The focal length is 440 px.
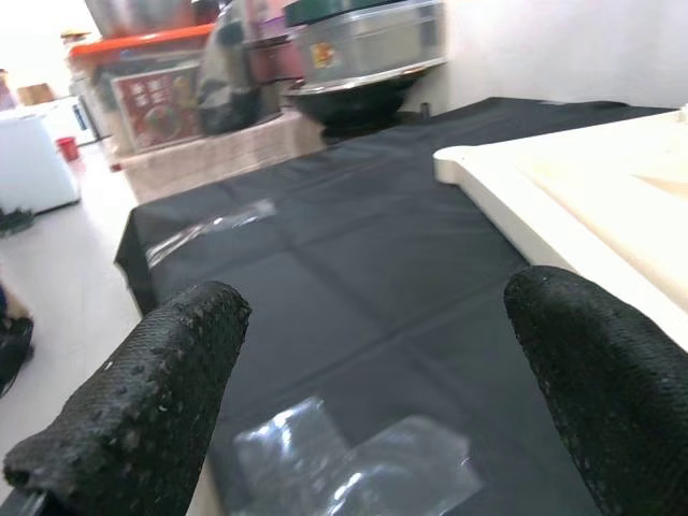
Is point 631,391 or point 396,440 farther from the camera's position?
point 396,440

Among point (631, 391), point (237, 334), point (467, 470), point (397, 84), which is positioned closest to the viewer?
point (631, 391)

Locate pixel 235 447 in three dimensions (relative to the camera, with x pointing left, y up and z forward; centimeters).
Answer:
(6.5, -11.3, 25.2)

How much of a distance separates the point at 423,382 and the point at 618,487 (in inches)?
8.32

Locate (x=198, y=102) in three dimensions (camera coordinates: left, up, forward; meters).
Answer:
(0.393, 0.396, 1.143)

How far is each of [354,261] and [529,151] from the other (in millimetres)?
298

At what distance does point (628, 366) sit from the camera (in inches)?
2.52

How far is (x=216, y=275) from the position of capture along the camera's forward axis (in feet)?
1.46

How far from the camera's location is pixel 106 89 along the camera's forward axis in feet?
3.48

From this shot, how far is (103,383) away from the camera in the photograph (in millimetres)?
61

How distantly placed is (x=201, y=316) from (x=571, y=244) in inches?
12.92

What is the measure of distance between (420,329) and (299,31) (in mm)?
961

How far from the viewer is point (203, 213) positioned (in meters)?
0.62

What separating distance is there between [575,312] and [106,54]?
1.24m

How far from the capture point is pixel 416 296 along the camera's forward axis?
35.8 cm

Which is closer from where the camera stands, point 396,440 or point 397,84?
point 396,440

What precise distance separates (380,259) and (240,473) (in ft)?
0.78

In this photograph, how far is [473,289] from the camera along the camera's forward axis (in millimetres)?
354

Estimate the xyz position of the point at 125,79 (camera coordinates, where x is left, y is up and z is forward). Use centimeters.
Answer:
(54.3, 42.5, 105.7)

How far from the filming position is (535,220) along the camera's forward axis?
0.38 m

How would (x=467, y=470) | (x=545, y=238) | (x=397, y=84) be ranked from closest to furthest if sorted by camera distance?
(x=467, y=470) < (x=545, y=238) < (x=397, y=84)

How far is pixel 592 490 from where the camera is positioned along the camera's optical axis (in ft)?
0.24

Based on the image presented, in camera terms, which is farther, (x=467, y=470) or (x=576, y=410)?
(x=467, y=470)
